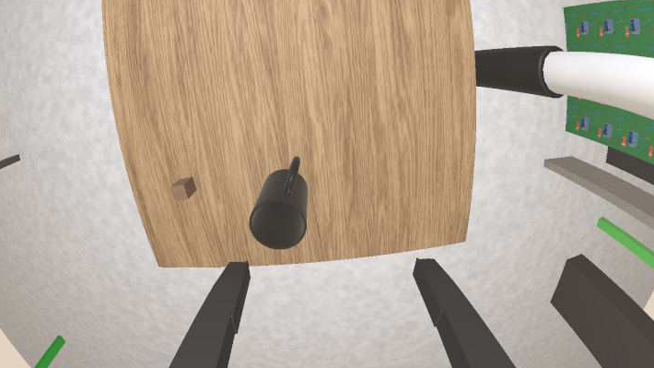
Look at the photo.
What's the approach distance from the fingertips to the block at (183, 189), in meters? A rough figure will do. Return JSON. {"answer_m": 0.26}
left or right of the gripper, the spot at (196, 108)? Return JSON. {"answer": "left"}
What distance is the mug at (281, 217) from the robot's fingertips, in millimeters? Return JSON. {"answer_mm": 302}
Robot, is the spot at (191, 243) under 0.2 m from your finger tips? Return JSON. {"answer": false}
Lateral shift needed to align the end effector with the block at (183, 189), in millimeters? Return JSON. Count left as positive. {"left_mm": 193}
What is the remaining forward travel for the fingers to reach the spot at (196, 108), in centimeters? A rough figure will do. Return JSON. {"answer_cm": 30}
